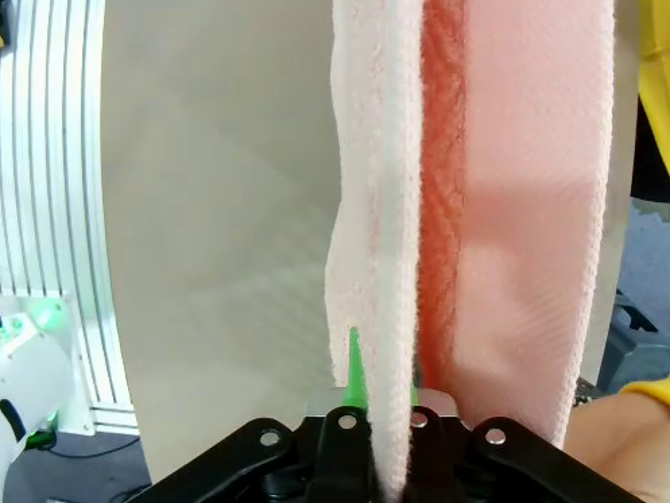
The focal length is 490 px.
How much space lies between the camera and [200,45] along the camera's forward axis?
1.443 ft

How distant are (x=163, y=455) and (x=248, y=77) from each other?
465 mm

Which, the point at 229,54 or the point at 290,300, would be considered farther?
the point at 290,300

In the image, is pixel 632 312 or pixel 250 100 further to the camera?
pixel 632 312

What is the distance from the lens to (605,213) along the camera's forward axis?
50.6 centimetres

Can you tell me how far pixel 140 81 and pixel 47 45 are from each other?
0.25 metres

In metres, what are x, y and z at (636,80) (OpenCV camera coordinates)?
(0.349, -0.198, 0.465)

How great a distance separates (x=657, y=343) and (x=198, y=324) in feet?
4.04

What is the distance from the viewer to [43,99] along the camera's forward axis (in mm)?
569

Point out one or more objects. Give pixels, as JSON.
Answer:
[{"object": "towel", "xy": [387, 240]}]

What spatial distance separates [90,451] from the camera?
165.3cm

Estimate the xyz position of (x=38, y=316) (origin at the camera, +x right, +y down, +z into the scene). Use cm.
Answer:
(-44.7, 10.0, 63.7)

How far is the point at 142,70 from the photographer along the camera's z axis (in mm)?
443

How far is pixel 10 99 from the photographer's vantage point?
22.24 inches

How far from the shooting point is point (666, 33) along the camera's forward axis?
0.43 metres

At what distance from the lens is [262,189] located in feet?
1.58

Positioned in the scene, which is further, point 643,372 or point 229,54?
point 643,372

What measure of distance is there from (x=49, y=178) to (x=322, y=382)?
18.24 inches
